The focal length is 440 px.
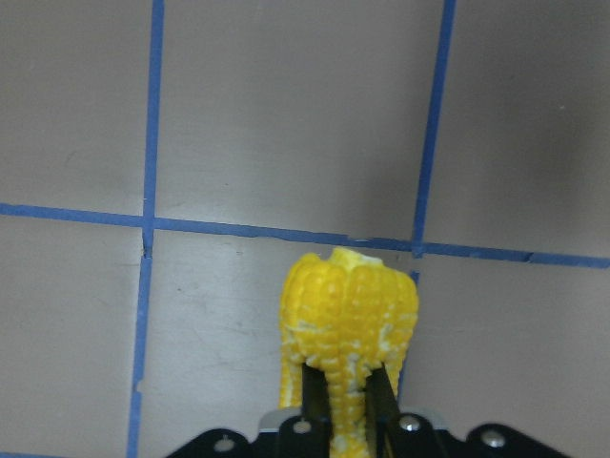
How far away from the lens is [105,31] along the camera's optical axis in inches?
14.23

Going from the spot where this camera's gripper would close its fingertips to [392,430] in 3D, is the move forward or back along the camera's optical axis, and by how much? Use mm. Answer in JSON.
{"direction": "back", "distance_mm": 49}

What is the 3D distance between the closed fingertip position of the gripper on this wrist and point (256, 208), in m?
0.244

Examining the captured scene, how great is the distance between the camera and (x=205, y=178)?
0.380 meters

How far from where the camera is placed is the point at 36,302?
1.287ft

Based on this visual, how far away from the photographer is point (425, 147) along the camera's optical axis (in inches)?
14.94

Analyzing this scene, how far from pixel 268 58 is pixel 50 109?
0.188 m

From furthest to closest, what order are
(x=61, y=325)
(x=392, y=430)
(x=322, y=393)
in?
1. (x=61, y=325)
2. (x=322, y=393)
3. (x=392, y=430)

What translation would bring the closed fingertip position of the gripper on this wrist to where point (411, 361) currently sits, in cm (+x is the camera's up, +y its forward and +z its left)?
(-6.2, 24.6, -8.3)

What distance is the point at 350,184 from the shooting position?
383mm

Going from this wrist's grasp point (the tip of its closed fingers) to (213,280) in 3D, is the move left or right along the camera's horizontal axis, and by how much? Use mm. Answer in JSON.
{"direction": "left", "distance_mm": 96}

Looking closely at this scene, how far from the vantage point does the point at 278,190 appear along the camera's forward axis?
383 millimetres

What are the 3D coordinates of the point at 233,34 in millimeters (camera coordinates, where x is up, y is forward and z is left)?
(161, 364, 61)

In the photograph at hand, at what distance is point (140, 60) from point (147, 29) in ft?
0.084

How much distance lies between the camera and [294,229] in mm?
388

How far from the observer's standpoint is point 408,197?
385 mm

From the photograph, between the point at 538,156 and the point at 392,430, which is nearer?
the point at 392,430

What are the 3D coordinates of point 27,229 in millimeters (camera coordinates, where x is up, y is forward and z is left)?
(1, 383, 244)

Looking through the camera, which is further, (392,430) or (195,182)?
(195,182)

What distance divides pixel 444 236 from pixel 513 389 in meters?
0.162

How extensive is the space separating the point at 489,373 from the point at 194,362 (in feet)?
0.891

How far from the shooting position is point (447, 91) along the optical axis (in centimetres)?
37.3

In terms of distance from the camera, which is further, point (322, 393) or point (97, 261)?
point (97, 261)

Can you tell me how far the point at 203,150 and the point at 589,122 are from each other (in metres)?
0.332

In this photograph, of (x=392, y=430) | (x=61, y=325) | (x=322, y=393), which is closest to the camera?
(x=392, y=430)

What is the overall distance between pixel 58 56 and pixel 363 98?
255 mm

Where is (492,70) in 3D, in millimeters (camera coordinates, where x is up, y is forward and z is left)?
(135, 371, -155)
